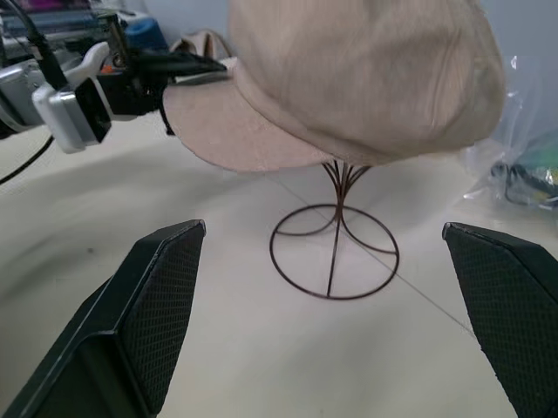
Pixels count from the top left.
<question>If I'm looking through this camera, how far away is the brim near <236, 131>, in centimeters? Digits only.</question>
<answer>24.4</answer>
